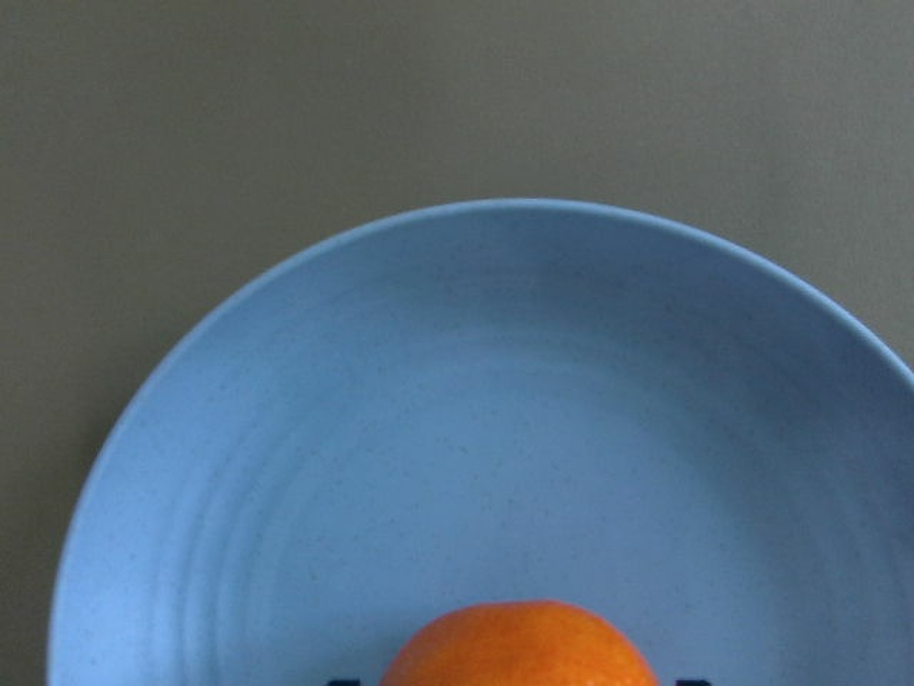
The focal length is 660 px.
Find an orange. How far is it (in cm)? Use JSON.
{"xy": [524, 642], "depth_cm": 13.8}
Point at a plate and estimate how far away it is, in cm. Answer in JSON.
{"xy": [581, 403], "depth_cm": 17.4}
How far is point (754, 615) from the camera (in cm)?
16.8
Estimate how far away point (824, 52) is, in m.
0.174
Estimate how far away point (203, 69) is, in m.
0.193
